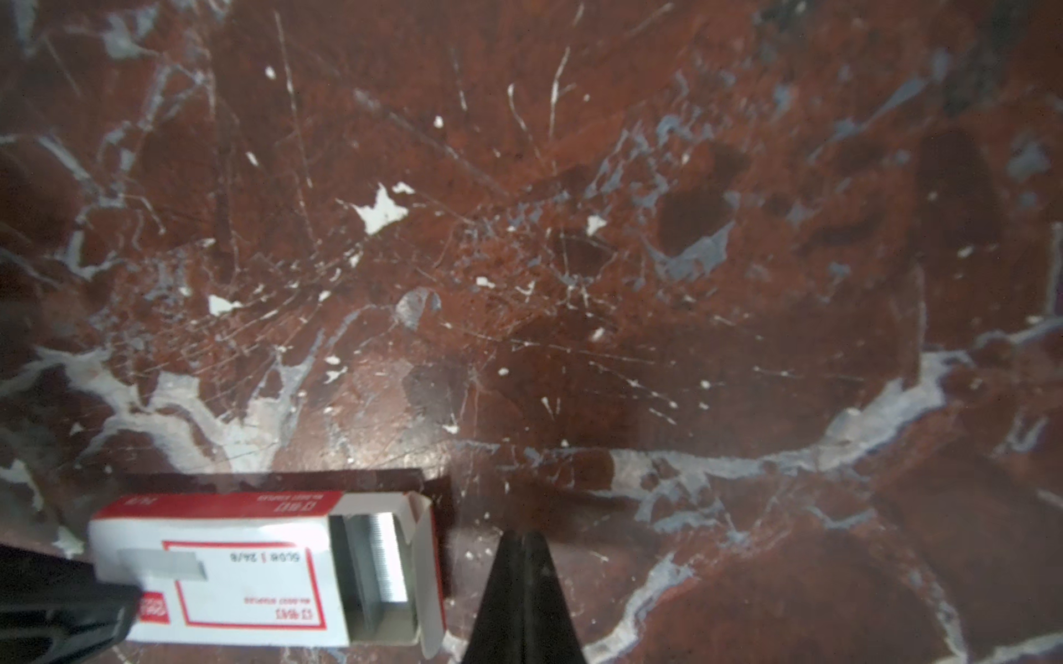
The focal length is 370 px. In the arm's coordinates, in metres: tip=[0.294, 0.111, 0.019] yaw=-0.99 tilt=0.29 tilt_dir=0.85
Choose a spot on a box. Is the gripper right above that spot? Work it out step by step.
Box: at (247, 569)
Where the gripper would land: (517, 517)
Offset right in the picture ~ -0.072 m
Offset up in the picture ~ -0.010 m
Picture right, in the arm's axes = (cos(yaw), sin(yaw)) = (cos(-0.99), sin(-0.99)) = (0.549, -0.836)
Picture up, in the arm's axes = (-sin(yaw), cos(yaw)) = (0.836, 0.549)
Move = offset right * picture right + offset up * picture up = -0.072 * (0.549, -0.836) + (-0.010) * (0.836, 0.549) = (-0.048, 0.055) m
Goal = tip + move = (0.294, 0.111) + (-0.048, 0.055) = (0.246, 0.166) m
Length of the move = sqrt((-0.048)**2 + 0.055**2) = 0.073 m
Lined up (within 0.02 m)? 0.073 >= 0.02, so no
